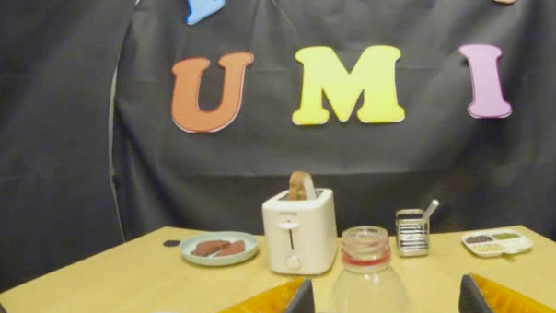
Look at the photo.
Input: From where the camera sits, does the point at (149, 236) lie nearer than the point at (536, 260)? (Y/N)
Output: N
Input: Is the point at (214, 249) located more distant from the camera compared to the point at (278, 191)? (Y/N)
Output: N
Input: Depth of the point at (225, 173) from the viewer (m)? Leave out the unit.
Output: 0.962
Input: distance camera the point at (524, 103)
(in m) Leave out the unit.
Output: 0.725
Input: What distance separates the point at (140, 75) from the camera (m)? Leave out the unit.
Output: 1.103
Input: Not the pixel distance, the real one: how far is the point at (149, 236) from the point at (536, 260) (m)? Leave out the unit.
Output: 0.989
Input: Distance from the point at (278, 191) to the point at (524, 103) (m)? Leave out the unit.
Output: 0.864
